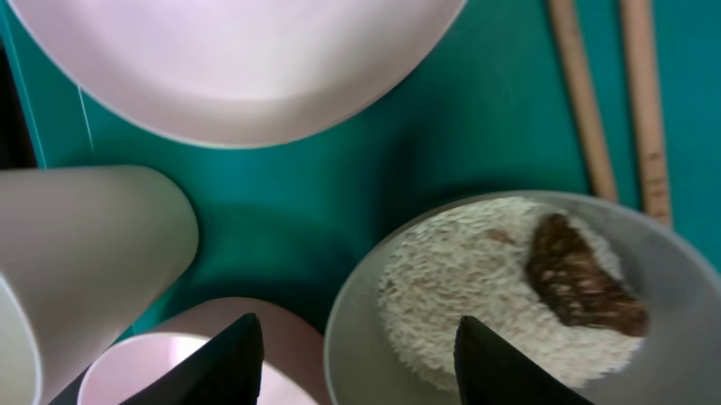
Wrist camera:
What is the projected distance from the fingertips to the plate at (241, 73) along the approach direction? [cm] Around 7.6 cm
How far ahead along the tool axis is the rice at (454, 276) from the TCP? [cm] Around 5.4 cm
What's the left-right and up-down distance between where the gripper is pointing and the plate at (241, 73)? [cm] Left by 4.5 cm, up by 5.7 cm
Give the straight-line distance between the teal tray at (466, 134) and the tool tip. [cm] Around 8.8 cm
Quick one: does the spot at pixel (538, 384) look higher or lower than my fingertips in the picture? Lower
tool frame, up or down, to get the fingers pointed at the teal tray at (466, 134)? Up
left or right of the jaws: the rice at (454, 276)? Right
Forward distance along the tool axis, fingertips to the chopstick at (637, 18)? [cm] Around 6.2 cm
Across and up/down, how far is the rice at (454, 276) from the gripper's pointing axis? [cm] Right by 4.0 cm, down by 2.0 cm
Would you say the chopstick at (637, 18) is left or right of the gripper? Right
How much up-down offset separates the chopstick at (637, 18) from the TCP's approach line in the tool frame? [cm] Up by 7.6 cm
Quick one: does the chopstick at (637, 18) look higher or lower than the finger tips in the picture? Higher
